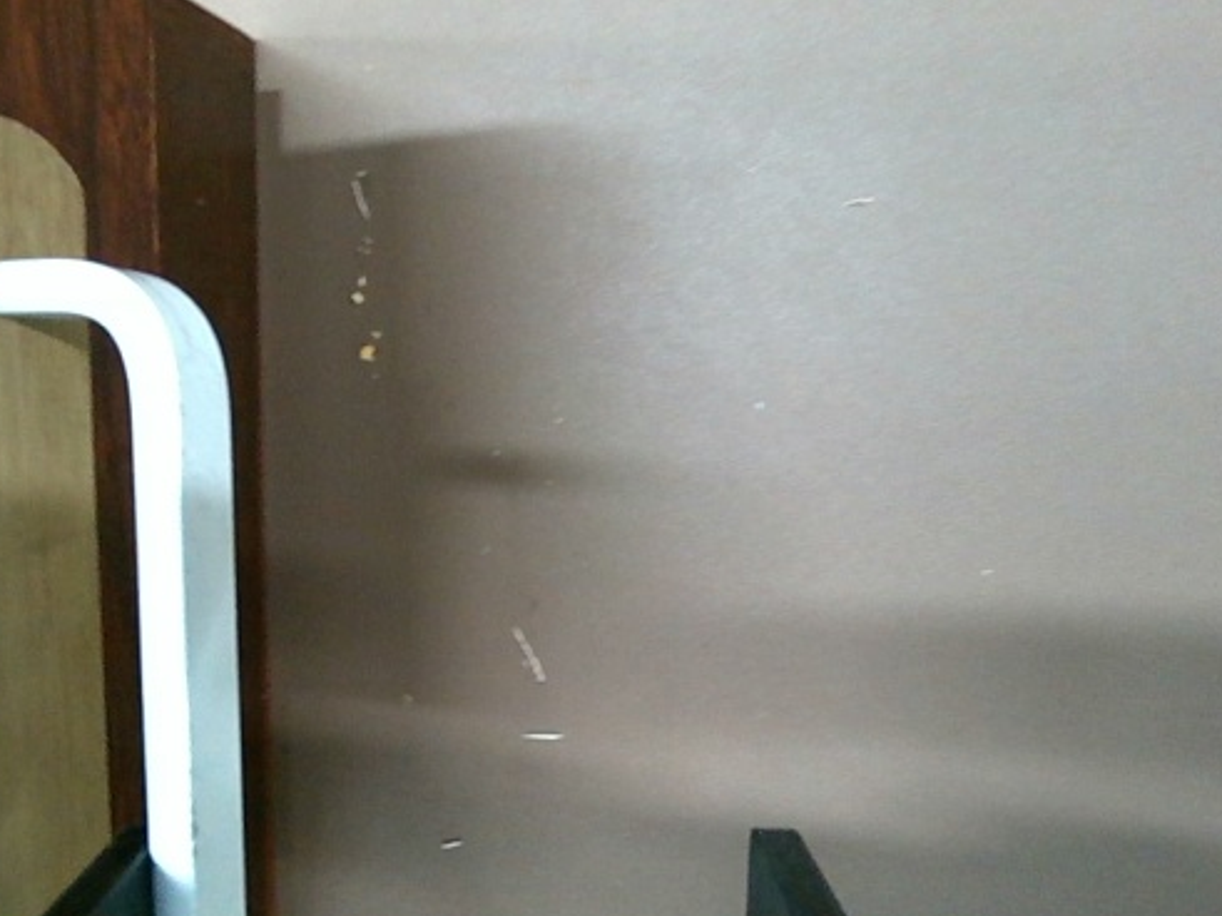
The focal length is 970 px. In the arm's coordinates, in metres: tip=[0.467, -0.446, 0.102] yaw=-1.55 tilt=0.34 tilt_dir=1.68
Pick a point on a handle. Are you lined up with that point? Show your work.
Handle: at (185, 626)
Going straight down, the gripper lands at: (624, 665)
Gap right in the image ≈ -0.024 m
Gap up in the image ≈ 0.048 m
Image right, in the arm's axes = (cos(yaw), sin(yaw)) = (cos(-1.55), sin(-1.55)) = (0.021, -1.000)
Image up, in the arm's axes = (-sin(yaw), cos(yaw)) = (1.000, 0.021)
Move = gap right × image right + gap up × image up = -0.024 × (0.021, -1.000) + 0.048 × (1.000, 0.021) = (0.047, 0.025) m
Goal = tip + move = (0.467, -0.446) + (0.047, 0.025) = (0.514, -0.421) m
Length of the move = √(0.047² + 0.025²) = 0.053 m
Lined up (within 0.02 m)? 0.053 ≥ 0.02, so no
